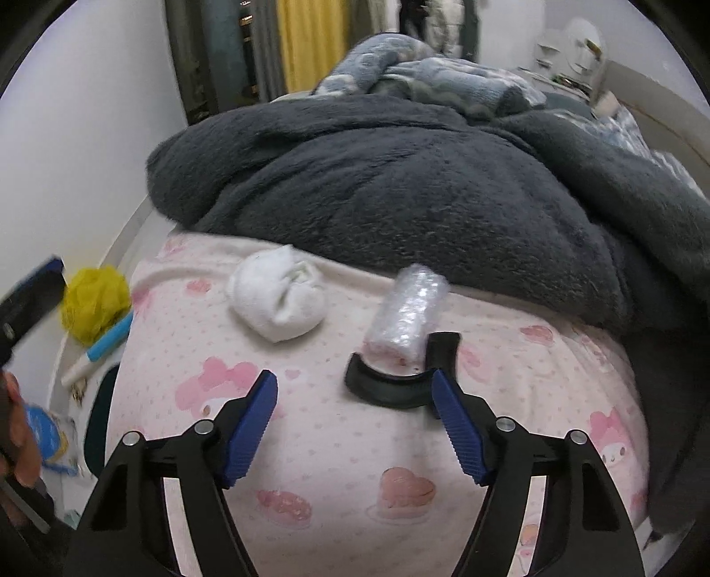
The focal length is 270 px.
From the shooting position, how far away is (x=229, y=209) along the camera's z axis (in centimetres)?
22.1

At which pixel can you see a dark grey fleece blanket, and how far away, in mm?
(399,177), 189 mm

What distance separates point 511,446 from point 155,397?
0.204 meters

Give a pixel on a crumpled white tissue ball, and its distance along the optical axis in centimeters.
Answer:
(278, 300), 15.4 centimeters

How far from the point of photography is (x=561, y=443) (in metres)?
0.063

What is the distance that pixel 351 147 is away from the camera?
0.212 metres

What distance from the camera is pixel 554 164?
0.197 metres

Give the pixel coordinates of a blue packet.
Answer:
[44,437]

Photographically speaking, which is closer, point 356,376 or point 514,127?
point 356,376

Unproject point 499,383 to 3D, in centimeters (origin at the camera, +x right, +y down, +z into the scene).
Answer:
(9.1, 5.2, 14.8)

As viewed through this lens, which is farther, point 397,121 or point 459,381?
point 397,121

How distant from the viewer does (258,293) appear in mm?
152

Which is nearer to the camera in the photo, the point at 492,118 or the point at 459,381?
the point at 459,381

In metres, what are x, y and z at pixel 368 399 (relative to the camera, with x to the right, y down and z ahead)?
(0.008, 0.056, 0.147)

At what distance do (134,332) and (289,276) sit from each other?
0.175 m

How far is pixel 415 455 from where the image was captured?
0.128 m

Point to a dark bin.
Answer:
[96,425]

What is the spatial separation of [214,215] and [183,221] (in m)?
0.060

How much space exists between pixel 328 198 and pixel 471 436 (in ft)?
0.606

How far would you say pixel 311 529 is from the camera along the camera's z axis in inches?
3.92

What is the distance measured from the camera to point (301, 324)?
0.546 ft
